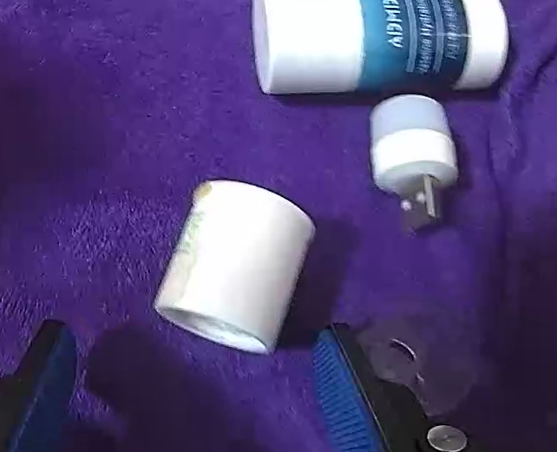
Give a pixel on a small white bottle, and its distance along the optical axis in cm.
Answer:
(237,267), 11.3 cm

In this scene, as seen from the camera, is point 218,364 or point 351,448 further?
point 218,364

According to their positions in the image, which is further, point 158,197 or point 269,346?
point 158,197

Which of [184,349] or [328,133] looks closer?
[184,349]

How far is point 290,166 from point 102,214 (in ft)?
0.182

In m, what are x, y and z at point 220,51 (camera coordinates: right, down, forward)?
(-0.018, -0.058, 0.170)

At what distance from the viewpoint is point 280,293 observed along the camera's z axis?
0.119m

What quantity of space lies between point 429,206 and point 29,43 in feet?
0.473

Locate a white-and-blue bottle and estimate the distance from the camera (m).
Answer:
(377, 31), 0.140 m

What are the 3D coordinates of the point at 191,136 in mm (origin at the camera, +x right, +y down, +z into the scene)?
(-26, -27, 156)

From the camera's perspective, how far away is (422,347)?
136 millimetres

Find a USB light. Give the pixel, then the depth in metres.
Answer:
(416, 149), 0.136 metres

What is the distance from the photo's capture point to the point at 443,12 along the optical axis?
0.469ft

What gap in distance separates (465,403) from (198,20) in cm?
14.8

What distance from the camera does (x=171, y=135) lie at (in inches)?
6.15

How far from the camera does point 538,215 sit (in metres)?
0.139

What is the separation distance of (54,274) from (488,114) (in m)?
0.144

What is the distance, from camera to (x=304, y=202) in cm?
15.1

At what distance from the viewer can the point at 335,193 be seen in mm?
152

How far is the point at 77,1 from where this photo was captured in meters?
0.177
